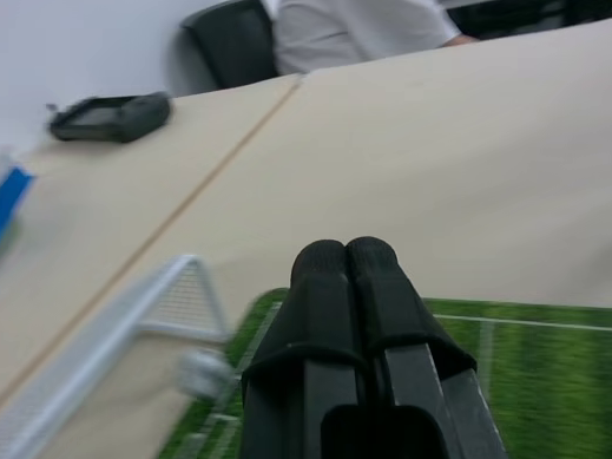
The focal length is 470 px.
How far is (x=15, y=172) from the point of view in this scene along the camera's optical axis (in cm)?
40.5

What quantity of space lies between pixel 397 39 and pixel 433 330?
3.014 feet

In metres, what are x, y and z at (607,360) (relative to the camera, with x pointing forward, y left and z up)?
(0.168, -0.112, -0.049)

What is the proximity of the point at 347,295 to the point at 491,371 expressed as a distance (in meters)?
0.132

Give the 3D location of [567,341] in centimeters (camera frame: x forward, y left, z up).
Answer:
(18.1, -10.4, -4.4)

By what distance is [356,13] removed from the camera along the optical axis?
89.3 cm

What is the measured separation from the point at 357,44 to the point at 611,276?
79.7 centimetres

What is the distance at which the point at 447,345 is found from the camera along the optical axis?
0.065 meters

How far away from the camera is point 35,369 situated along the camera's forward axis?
0.266 m

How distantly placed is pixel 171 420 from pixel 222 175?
28.0 centimetres

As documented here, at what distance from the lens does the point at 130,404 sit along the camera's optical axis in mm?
212

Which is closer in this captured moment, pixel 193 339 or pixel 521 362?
pixel 521 362

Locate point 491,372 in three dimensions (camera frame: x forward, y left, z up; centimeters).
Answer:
(17.7, -7.2, -5.5)

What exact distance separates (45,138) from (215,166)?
0.366 m

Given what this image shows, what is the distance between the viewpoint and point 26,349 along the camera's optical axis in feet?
0.943

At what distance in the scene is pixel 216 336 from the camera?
0.232 metres

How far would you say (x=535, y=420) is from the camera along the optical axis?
0.155 metres

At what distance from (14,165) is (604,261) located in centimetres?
44.7

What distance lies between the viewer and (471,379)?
6.4cm
